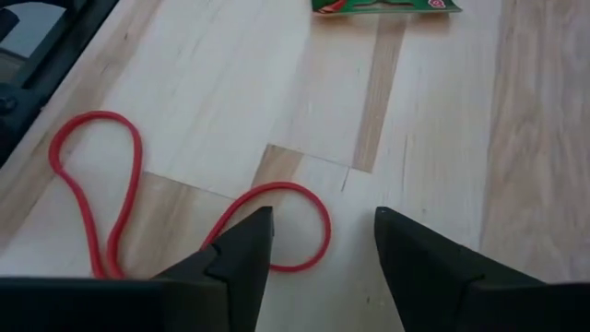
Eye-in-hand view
Compute the depth of point <289, 70> in camera coordinates.
A) 13.1 cm
B) 25.7 cm
C) 6.7 cm
A
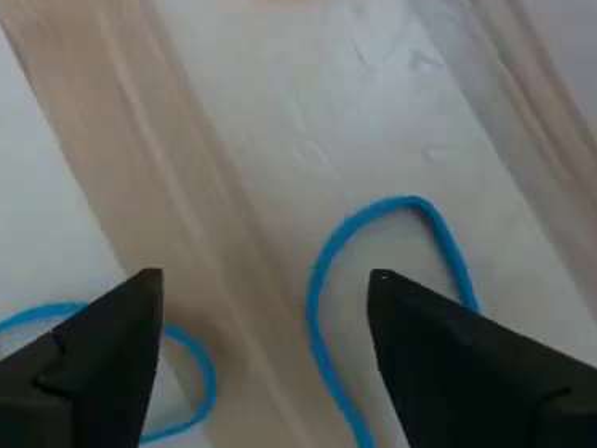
Compute the depth of point <538, 26> in camera coordinates.
A) 6.0 cm
B) 1.5 cm
C) 12.2 cm
D) 3.0 cm
C
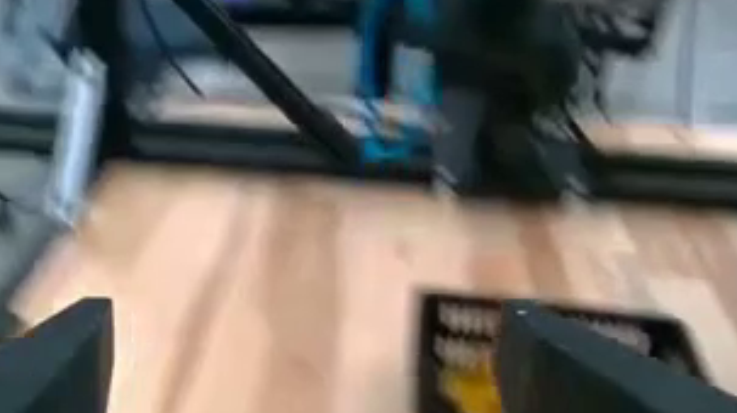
Compute the depth of point <37, 263> in camera coordinates.
A) 94.0 cm
B) 58.0 cm
B
